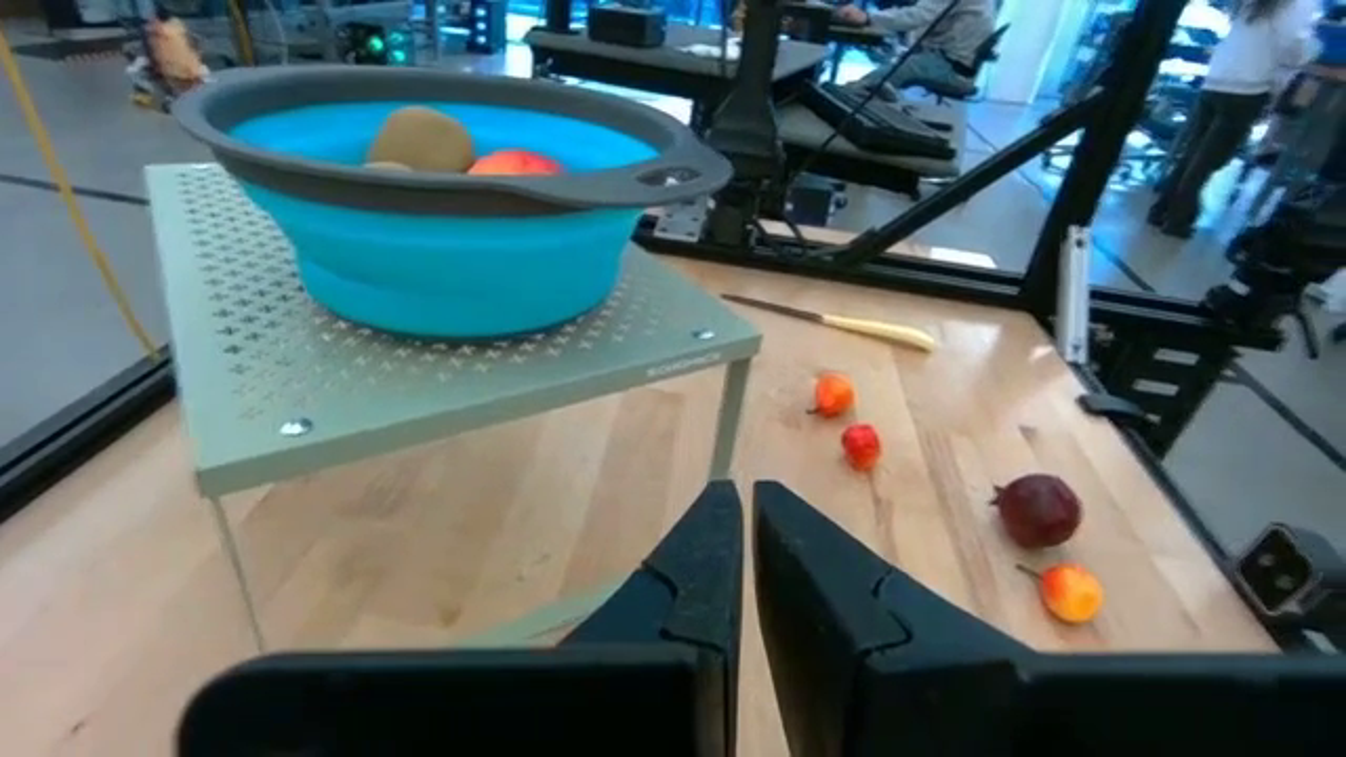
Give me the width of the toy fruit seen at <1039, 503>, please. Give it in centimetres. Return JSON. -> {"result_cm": 4.8}
